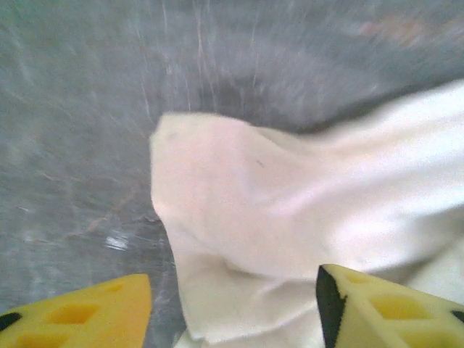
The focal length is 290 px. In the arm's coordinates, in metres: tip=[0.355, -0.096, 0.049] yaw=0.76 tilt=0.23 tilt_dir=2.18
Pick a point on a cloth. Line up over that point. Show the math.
Cloth: pixel (258, 206)
Where the gripper would land: (230, 239)
Offset right in the image ≈ 0.012 m
Offset up in the image ≈ 0.014 m
Image right, in the arm's axes = (cos(yaw), sin(yaw)) = (cos(0.76), sin(0.76)) = (0.725, 0.689)
Image up, in the arm's axes = (-sin(yaw), cos(yaw)) = (-0.689, 0.725)
Move = offset right * image right + offset up * image up = 0.012 * (0.725, 0.689) + 0.014 * (-0.689, 0.725) = (-0.001, 0.018) m
New position = tip + move = (0.355, -0.096) + (-0.001, 0.018) = (0.354, -0.078) m
Length of the move = sqrt((-0.001)^2 + 0.018^2) = 0.018 m
Lined up already (within 0.02 m)? 0.018 < 0.02, so yes
